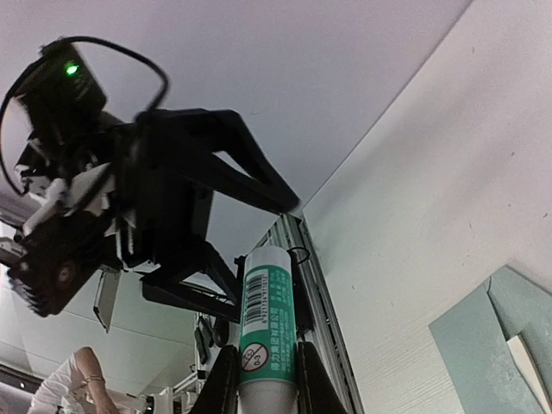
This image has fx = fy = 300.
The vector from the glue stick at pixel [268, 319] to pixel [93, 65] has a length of 22 in.
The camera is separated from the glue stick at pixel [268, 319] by 4 in.
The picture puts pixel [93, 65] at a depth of 17 in.
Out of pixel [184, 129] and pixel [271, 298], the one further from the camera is pixel [184, 129].
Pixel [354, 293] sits 19 in from the camera.
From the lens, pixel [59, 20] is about 14 in away.
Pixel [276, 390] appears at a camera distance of 3 in.
